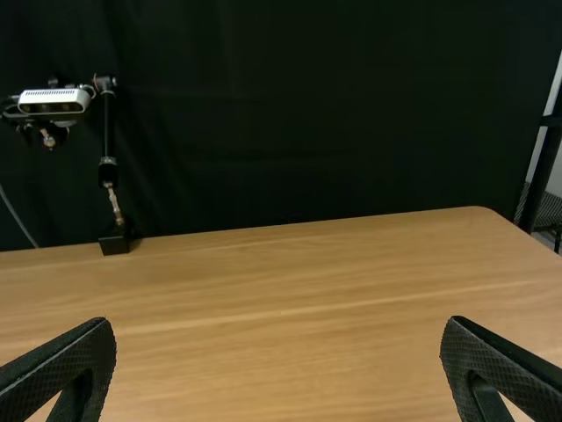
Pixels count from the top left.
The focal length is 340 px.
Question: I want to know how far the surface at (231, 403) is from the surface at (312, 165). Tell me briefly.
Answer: About 495 mm.

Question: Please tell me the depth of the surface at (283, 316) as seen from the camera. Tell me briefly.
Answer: It's roughly 438 mm from the lens.

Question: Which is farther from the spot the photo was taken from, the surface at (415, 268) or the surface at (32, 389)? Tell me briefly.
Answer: The surface at (415, 268) is more distant.

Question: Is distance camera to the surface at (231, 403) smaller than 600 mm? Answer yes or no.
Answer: Yes.

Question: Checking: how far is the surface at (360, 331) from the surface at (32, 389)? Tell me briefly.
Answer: About 389 mm, straight-line.

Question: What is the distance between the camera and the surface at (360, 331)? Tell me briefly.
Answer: I'd estimate 409 mm.

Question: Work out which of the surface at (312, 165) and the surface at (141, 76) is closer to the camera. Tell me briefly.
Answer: The surface at (141, 76), I think.

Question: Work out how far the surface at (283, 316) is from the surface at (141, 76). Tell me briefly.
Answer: That's roughly 491 mm.

